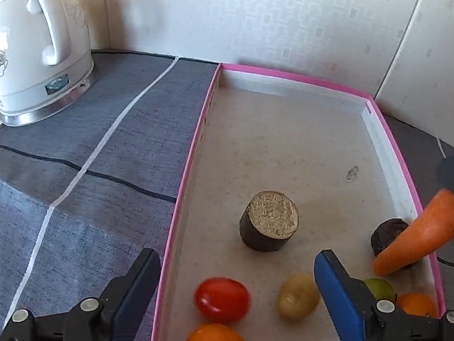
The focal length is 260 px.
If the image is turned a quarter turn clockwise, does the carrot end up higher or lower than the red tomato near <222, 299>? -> lower
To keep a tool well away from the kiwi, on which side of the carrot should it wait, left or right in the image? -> right
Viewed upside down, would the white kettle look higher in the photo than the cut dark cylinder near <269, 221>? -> no
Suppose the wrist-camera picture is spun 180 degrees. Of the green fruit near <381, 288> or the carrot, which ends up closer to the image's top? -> the green fruit
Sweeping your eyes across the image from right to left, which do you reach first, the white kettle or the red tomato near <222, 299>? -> the red tomato
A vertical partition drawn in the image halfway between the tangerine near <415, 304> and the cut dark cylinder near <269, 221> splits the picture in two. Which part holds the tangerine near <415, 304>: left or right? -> right
